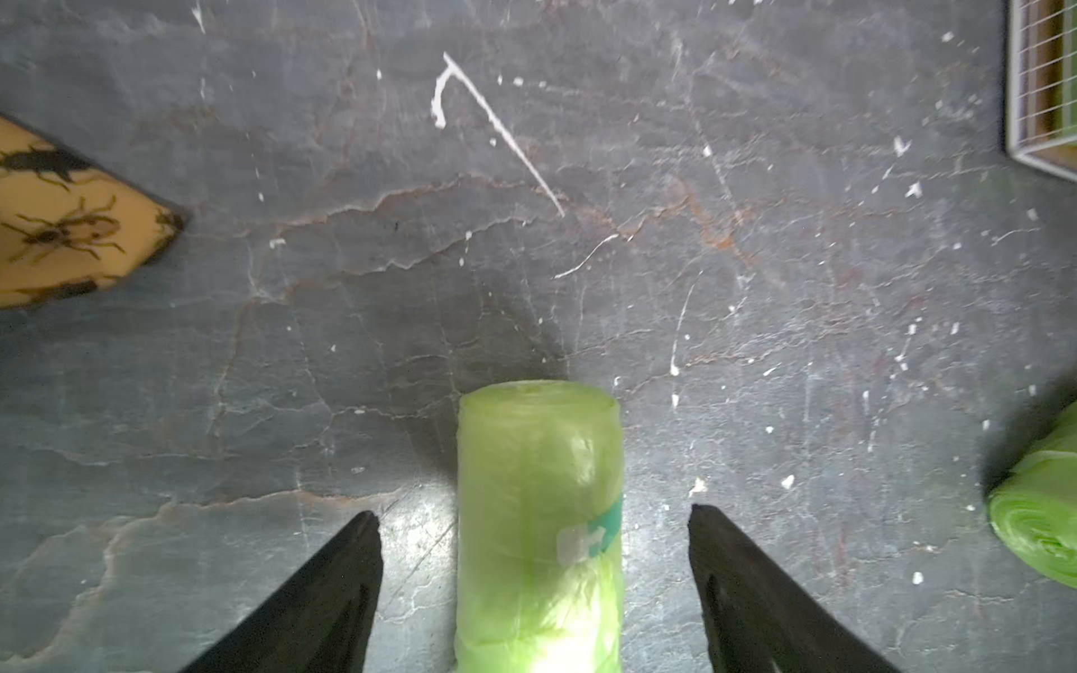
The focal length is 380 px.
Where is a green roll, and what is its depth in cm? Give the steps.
Location: (540, 452)
Opposite edges: (459, 526), (620, 526)
Size in the image = 620 - 459 = 161 px
Physical size ≈ 4.5 cm
Distance from the camera = focal length × physical size / size in the image = 380 × 4.5 / 161 = 10.6 cm
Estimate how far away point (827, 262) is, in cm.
19.2
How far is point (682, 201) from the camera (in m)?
0.17
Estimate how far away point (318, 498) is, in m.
0.13
